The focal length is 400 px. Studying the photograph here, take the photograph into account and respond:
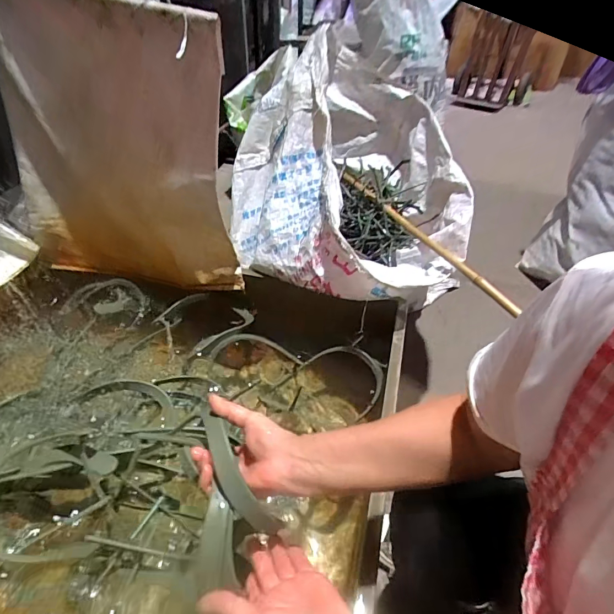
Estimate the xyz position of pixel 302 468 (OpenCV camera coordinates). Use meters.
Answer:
(-0.004, 0.153, 0.379)

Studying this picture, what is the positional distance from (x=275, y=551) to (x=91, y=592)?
28.6cm

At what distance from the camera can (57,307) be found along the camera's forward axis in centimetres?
91.0

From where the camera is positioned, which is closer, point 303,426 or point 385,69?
point 303,426

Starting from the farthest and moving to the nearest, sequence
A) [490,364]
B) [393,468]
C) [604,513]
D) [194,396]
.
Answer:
1. [194,396]
2. [393,468]
3. [490,364]
4. [604,513]

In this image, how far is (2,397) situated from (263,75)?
1.215 m

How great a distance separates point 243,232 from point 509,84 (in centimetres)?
224.7

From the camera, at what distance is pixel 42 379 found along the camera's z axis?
29.56 inches

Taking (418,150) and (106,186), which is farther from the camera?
(418,150)

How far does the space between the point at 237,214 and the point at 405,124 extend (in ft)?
1.540

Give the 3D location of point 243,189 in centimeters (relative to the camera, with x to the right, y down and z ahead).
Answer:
(-16.2, -29.8, 101.8)

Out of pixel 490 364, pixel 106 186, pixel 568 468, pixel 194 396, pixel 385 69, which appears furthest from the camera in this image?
pixel 385 69

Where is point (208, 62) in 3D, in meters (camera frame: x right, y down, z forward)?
(-0.168, -0.415, 0.677)

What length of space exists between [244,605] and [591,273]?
0.347 m

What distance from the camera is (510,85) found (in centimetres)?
239.7

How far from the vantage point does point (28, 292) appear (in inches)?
35.62

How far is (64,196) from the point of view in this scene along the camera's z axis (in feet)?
2.950

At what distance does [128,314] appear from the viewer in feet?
2.925

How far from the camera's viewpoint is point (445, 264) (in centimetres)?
79.6

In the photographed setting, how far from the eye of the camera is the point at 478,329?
3.436 ft

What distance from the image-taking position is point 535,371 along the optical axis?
24.3cm

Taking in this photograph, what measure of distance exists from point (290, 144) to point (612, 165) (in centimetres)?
83.8

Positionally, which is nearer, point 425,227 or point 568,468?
point 568,468
